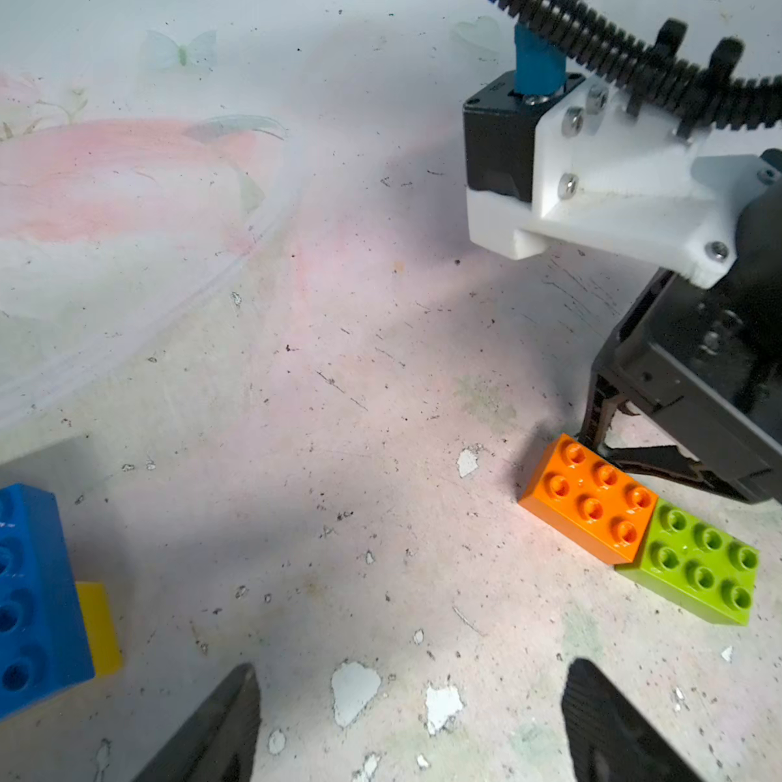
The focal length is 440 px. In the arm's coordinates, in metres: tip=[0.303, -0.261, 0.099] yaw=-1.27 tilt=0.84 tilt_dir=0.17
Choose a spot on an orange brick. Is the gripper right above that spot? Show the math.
Orange brick: pixel (585, 498)
Where the gripper would land: (382, 635)
Error right in the image ≈ 0.081 m
Error up in the image ≈ 0.049 m
Image right, in the arm's axes = (cos(yaw), sin(yaw)) = (cos(-1.27), sin(-1.27)) = (0.296, -0.955)
Image up, in the arm's axes = (-sin(yaw), cos(yaw)) = (0.955, 0.296)
Move = error right × image right + error up × image up = 0.081 × (0.296, -0.955) + 0.049 × (0.955, 0.296) = (0.071, -0.063) m
Goal = tip + move = (0.303, -0.261) + (0.071, -0.063) = (0.374, -0.324) m
Length of the move = √(0.071² + (-0.063)²) = 0.095 m
Lined up (within 0.02 m)? 0.095 ≥ 0.02, so no
